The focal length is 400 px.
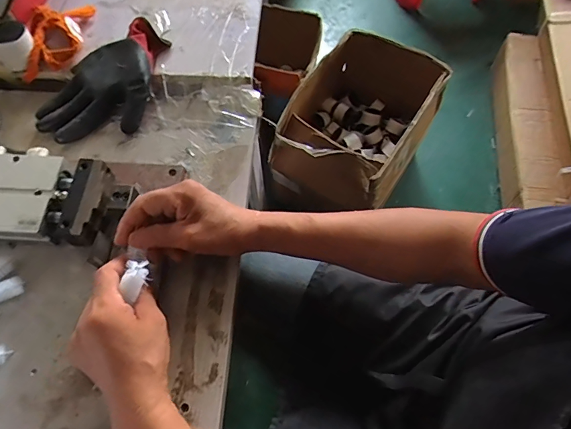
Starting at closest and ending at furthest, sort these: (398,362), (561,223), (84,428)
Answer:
(561,223) < (84,428) < (398,362)

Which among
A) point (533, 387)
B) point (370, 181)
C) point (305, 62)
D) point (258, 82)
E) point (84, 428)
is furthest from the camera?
point (305, 62)

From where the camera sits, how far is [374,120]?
4.153 feet

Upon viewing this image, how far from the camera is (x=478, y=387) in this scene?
367 mm

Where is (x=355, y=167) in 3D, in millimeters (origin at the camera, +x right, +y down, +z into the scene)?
(169, -112, 959)

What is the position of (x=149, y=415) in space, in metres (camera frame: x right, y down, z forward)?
(-0.114, 0.170, 0.335)

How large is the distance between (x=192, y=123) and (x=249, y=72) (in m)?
0.109

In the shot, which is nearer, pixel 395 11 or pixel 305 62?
pixel 305 62

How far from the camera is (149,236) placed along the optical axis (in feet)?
1.310

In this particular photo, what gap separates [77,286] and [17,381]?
0.105 metres

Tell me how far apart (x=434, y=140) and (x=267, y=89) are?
25.48 inches

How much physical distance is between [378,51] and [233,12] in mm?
648

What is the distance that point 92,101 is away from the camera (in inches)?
21.29

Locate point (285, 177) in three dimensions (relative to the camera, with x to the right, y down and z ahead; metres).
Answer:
(0.001, -0.105, 1.122)

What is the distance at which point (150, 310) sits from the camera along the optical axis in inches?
14.94

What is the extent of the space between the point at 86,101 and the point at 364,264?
426mm

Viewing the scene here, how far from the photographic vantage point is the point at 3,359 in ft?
1.321

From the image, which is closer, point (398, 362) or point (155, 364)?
point (155, 364)

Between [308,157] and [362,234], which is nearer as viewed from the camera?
[362,234]

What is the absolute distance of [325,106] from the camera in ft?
4.344

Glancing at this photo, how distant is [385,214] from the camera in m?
0.446

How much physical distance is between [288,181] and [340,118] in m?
0.339

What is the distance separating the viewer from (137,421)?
1.099 feet
